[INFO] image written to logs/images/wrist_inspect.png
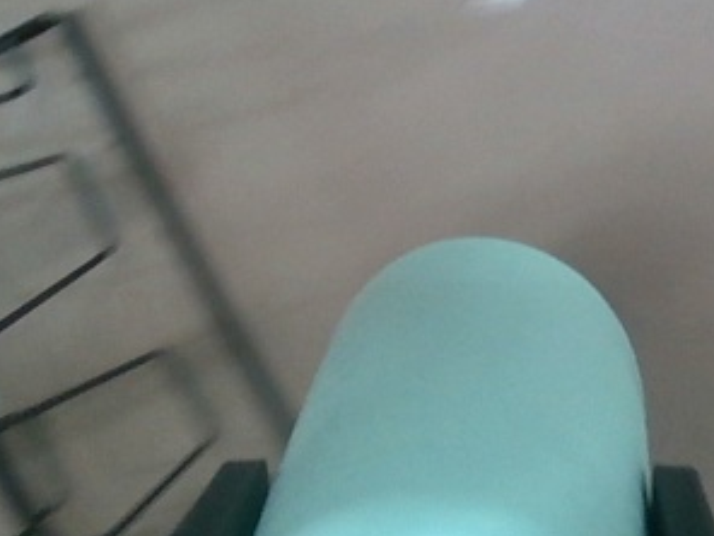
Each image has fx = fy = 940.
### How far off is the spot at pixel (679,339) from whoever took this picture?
The photo places the spot at pixel (679,339) at a depth of 362 millimetres.

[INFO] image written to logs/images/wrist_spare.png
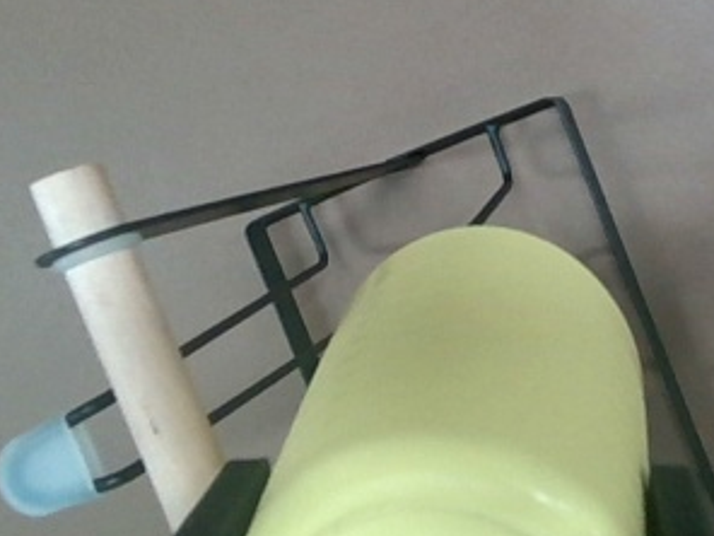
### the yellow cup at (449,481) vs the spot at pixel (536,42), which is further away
When the yellow cup at (449,481) and the spot at pixel (536,42) are compared by camera distance, the farther is the spot at pixel (536,42).

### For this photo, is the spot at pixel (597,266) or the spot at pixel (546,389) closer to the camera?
Of the spot at pixel (546,389) and the spot at pixel (597,266), the one nearer the lens is the spot at pixel (546,389).

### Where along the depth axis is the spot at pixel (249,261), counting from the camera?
As far as I can tell, the spot at pixel (249,261) is 388 millimetres from the camera.

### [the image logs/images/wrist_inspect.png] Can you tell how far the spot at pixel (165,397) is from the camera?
The spot at pixel (165,397) is at a depth of 433 millimetres.

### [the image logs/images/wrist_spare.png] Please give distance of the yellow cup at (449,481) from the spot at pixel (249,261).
The straight-line distance between the yellow cup at (449,481) and the spot at pixel (249,261) is 274 millimetres.

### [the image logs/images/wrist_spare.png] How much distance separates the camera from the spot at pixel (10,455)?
The spot at pixel (10,455) appears at a camera distance of 237 millimetres.

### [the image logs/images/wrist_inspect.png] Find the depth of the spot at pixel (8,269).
The z-distance from the camera to the spot at pixel (8,269) is 437 millimetres.

